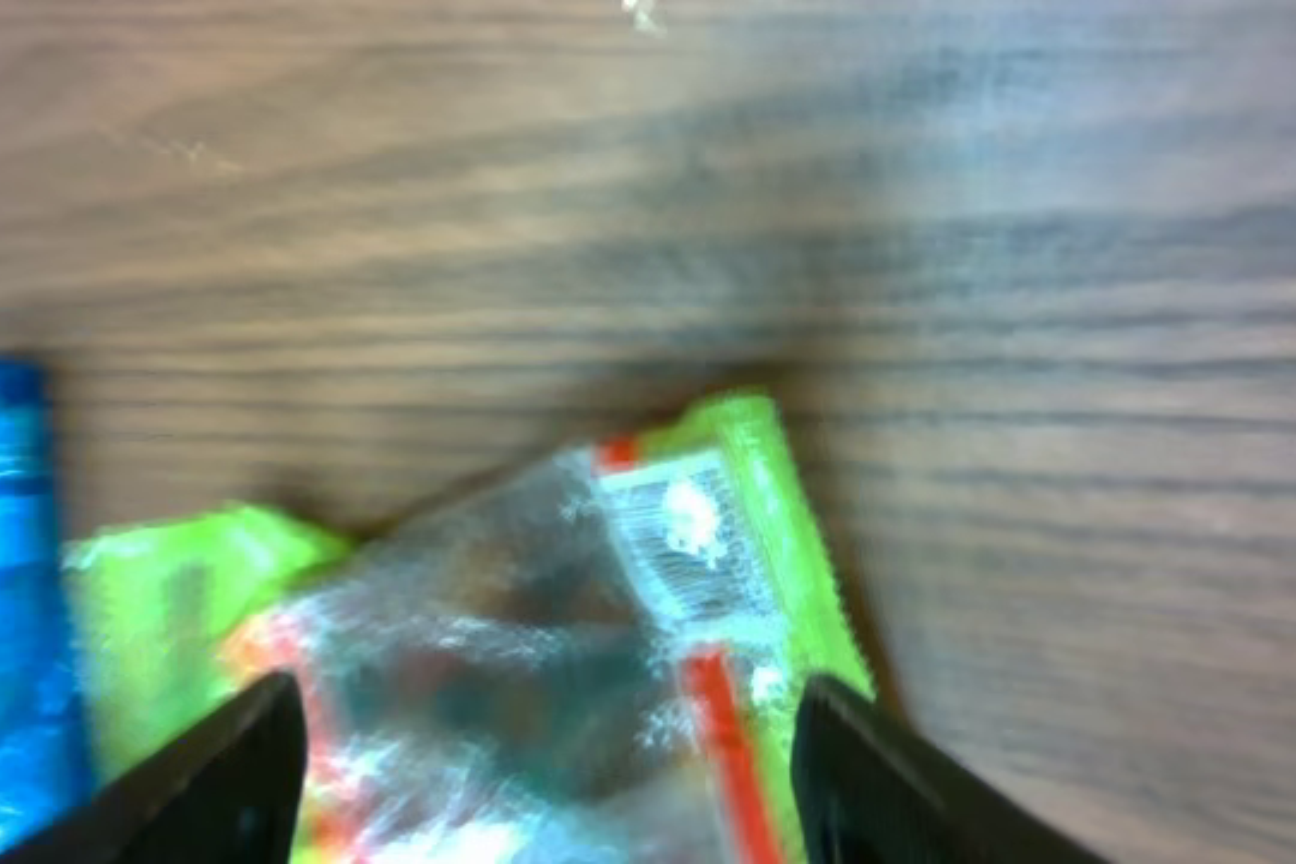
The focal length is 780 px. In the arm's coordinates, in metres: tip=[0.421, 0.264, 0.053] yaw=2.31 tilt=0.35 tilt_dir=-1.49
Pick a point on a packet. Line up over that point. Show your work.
Packet: pixel (555, 651)
Where the gripper would land: (608, 586)
Offset right in the picture ≈ -0.009 m
Offset up in the picture ≈ -0.015 m
Picture right, in the arm's axes = (cos(yaw), sin(yaw)) = (cos(2.31), sin(2.31)) = (-0.674, 0.739)
Picture up, in the arm's axes = (-sin(yaw), cos(yaw)) = (-0.739, -0.674)
Move = offset right * picture right + offset up * picture up = -0.009 * (-0.674, 0.739) + (-0.015) * (-0.739, -0.674) = (0.017, 0.003) m
Goal = tip + move = (0.421, 0.264) + (0.017, 0.003) = (0.438, 0.267) m
Length of the move = sqrt(0.017^2 + 0.003^2) = 0.017 m
Already lined up (within 0.02 m)? 0.017 < 0.02, so yes
